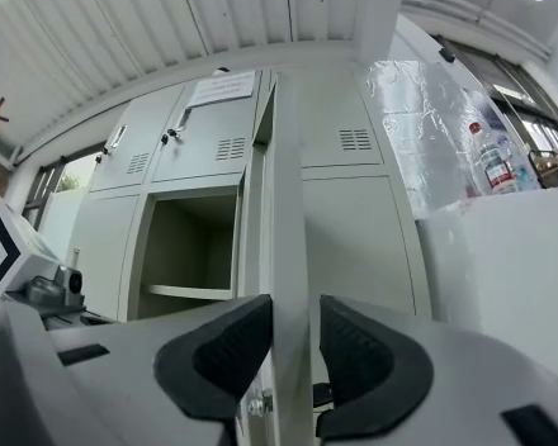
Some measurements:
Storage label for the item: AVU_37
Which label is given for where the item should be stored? The item should be stored at AVU_37.
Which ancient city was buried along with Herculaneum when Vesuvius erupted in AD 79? Pompeii
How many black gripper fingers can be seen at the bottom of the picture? There are two black gripper fingers.
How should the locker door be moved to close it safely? Swing it slowly around its hinges with a steady grip, and let go before anything gets pinched against the frame.
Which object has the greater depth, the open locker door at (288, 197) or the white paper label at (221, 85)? That's the white paper label.
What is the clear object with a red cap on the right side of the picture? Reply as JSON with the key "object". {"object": "bottle"}
